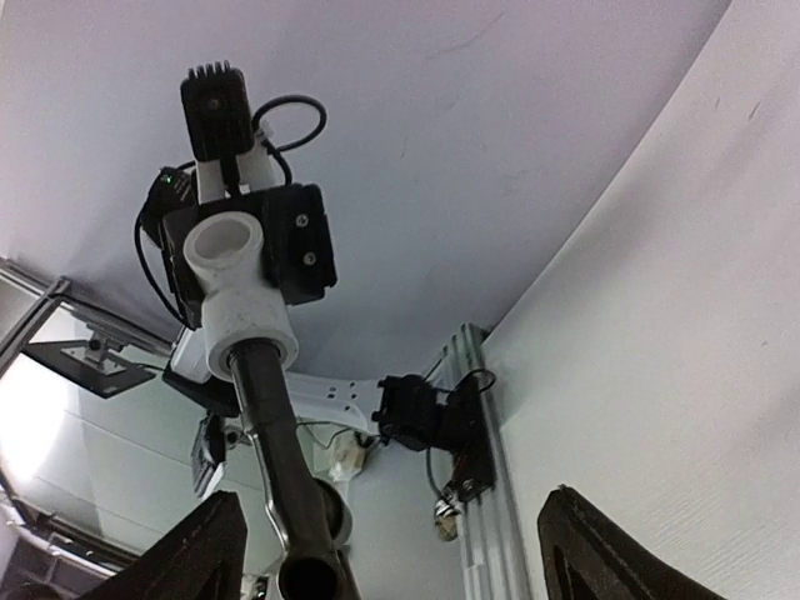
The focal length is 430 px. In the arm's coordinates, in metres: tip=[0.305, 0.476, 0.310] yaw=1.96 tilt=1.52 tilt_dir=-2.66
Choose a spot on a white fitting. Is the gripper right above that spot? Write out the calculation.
White fitting: at (243, 306)
Where the gripper would land: (777, 556)
Error right in the picture: about -0.023 m
Error up in the picture: about 0.079 m
Picture right, in the arm's axes = (cos(yaw), sin(yaw)) = (cos(1.96), sin(1.96)) = (-0.379, 0.925)
Picture up, in the arm's axes = (-sin(yaw), cos(yaw)) = (-0.925, -0.379)
Move = error right * picture right + error up * picture up = -0.023 * (-0.379, 0.925) + 0.079 * (-0.925, -0.379) = (-0.064, -0.051) m
Target = tip + move = (0.305, 0.476) + (-0.064, -0.051) = (0.241, 0.425) m
Length of the move = sqrt((-0.064)^2 + (-0.051)^2) = 0.082 m
Lined up (within 0.02 m)? 0.082 >= 0.02, so no
